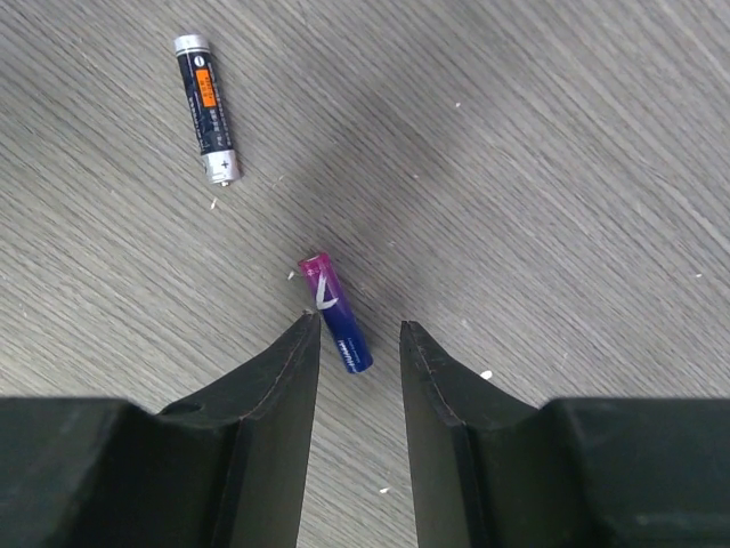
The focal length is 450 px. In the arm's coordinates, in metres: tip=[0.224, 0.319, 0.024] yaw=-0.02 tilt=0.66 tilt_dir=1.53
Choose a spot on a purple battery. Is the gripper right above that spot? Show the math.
Purple battery: at (334, 308)
Going straight down, the gripper lands at: (358, 325)
Offset right in the image ~ -0.007 m
Offset up in the image ~ 0.006 m
Image right, in the arm's axes = (cos(yaw), sin(yaw)) = (cos(-0.02), sin(-0.02)) = (1.000, -0.020)
Image up, in the arm's axes = (-sin(yaw), cos(yaw)) = (0.020, 1.000)
Move = offset right * image right + offset up * image up = -0.007 * (1.000, -0.020) + 0.006 * (0.020, 1.000) = (-0.007, 0.006) m
Target = tip + move = (0.224, 0.319) + (-0.007, 0.006) = (0.217, 0.325) m
Distance to move = sqrt((-0.007)**2 + 0.006**2) = 0.009 m
Lined up (within 0.02 m)? 0.009 < 0.02, so yes
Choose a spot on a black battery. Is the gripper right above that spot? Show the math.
Black battery: at (205, 106)
Going straight down, the gripper lands at: (358, 325)
Offset right in the image ~ -0.044 m
Offset up in the image ~ 0.069 m
Image right, in the arm's axes = (cos(yaw), sin(yaw)) = (cos(-0.02), sin(-0.02)) = (1.000, -0.020)
Image up, in the arm's axes = (-sin(yaw), cos(yaw)) = (0.020, 1.000)
Move = offset right * image right + offset up * image up = -0.044 * (1.000, -0.020) + 0.069 * (0.020, 1.000) = (-0.043, 0.070) m
Target = tip + move = (0.224, 0.319) + (-0.043, 0.070) = (0.181, 0.389) m
Distance to move = sqrt((-0.043)**2 + 0.070**2) = 0.082 m
Lined up (within 0.02 m)? 0.082 >= 0.02, so no
